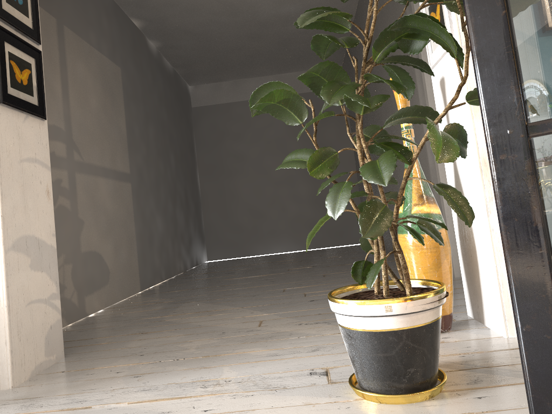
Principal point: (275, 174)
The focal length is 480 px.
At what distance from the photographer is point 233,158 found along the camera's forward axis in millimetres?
8058

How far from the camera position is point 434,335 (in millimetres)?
1357

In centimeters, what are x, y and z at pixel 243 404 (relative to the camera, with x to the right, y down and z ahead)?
(-10, 70, 146)

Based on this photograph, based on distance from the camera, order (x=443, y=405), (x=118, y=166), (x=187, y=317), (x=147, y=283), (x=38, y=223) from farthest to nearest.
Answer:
1. (x=147, y=283)
2. (x=118, y=166)
3. (x=187, y=317)
4. (x=38, y=223)
5. (x=443, y=405)

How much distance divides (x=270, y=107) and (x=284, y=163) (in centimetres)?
25

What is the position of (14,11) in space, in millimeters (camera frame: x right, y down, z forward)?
(-1227, -768, 2241)

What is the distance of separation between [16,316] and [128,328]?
0.99m

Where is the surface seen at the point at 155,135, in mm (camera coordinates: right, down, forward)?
(-1475, -482, 5840)

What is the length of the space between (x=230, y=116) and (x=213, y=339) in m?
6.08

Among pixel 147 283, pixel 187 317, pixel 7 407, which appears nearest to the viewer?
pixel 7 407

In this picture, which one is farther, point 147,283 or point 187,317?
point 147,283

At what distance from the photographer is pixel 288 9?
5654 millimetres

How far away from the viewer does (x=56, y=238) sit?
127 inches

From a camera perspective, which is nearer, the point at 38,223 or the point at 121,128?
the point at 38,223

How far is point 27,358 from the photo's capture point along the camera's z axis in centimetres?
203

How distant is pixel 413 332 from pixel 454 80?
116 cm

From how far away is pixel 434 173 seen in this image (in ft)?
11.4

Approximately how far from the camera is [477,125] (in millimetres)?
1891

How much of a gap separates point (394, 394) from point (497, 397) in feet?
0.91

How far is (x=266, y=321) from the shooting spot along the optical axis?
8.61 feet

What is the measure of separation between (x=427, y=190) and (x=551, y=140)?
3.77 feet

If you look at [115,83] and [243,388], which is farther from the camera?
[115,83]

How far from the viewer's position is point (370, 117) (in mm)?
5851
